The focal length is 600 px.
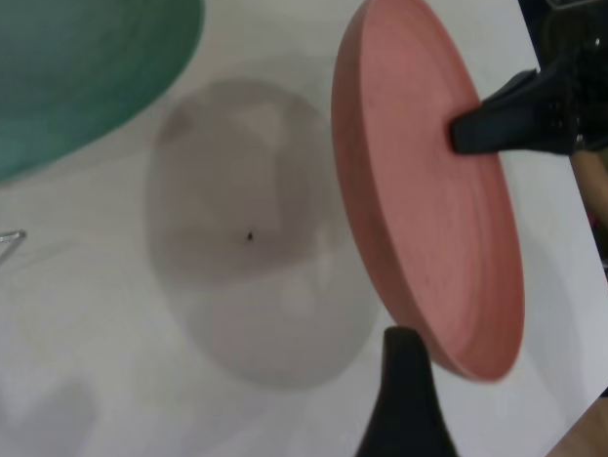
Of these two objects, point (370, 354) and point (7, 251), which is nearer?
point (7, 251)

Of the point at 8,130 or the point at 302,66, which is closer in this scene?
the point at 8,130

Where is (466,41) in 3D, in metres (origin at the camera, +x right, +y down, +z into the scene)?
(0.167, -0.192, 0.616)

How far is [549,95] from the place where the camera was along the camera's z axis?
333 mm

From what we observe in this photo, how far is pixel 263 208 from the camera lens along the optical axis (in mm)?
388

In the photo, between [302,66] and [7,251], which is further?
[302,66]

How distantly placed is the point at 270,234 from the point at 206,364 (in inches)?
3.71

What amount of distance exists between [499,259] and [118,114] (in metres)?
0.233

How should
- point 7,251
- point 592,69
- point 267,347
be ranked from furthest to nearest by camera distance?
1. point 267,347
2. point 592,69
3. point 7,251

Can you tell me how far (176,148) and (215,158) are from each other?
1.05 inches

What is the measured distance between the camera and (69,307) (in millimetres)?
296

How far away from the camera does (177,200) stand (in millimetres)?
348

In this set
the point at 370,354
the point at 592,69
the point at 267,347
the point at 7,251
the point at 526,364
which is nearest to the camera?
the point at 7,251

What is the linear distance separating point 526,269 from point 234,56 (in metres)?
0.367

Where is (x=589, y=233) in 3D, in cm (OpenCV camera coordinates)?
(34.2, 0.6, 71.6)

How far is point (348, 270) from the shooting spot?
1.402 feet

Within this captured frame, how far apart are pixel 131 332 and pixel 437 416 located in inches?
9.79

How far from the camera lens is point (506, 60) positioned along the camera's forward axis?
2.193 feet

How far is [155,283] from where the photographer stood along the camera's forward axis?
0.328 meters

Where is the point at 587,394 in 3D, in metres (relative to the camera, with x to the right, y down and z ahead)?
(0.295, 0.173, 0.624)

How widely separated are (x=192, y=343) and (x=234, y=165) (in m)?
0.115

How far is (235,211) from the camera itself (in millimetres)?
373

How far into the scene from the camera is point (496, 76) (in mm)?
644
